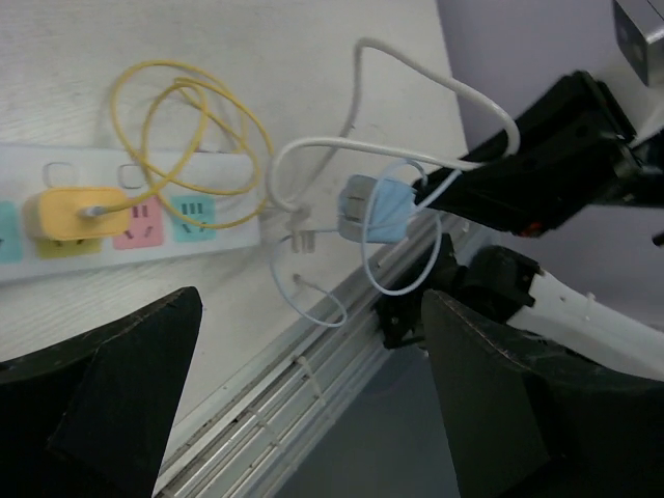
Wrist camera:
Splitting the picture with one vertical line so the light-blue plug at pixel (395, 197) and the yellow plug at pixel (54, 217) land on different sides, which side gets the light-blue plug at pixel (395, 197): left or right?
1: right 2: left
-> 1
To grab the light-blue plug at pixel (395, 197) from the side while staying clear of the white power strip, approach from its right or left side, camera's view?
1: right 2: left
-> 1
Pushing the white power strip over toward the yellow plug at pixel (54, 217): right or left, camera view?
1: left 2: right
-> 1
